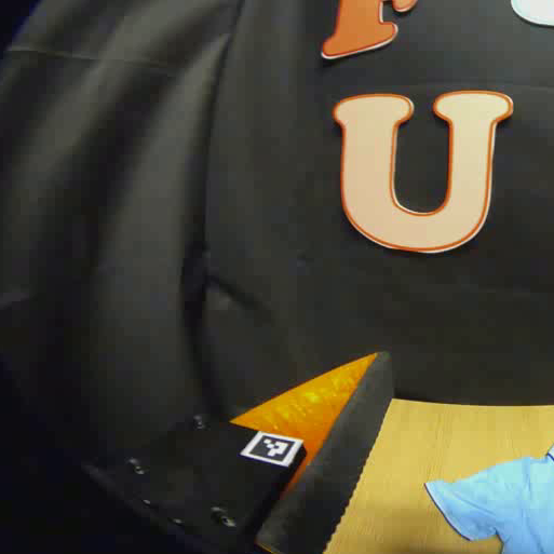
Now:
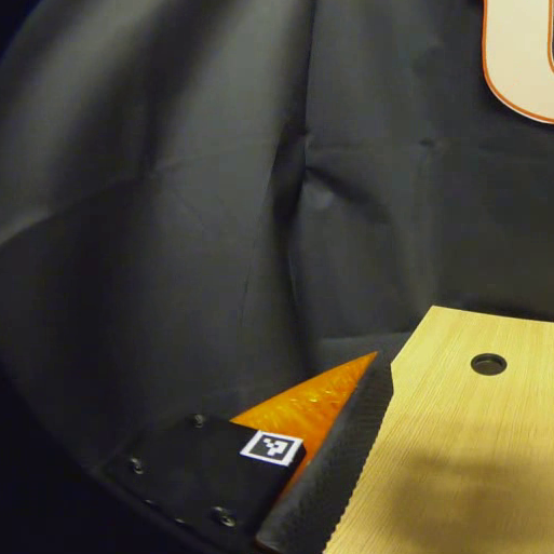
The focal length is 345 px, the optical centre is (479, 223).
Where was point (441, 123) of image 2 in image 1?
[310, 244]
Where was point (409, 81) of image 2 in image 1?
[285, 207]
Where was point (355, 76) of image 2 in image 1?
[243, 202]
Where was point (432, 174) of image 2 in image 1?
[305, 285]
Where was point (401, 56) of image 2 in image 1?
[278, 185]
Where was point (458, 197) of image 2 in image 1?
[326, 304]
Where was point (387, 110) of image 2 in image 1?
[268, 232]
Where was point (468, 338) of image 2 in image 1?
hidden
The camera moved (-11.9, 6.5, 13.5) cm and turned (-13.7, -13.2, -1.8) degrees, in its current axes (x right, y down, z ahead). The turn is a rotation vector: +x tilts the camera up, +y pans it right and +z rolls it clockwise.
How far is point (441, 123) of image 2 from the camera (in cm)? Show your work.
Same point in image 1: (310, 244)
Lens distortion: too large to triangulate
Depth by eye ≈ 53.3 cm
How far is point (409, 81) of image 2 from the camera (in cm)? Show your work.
Same point in image 1: (285, 207)
Lens distortion: too large to triangulate
Depth by eye ≈ 50.9 cm
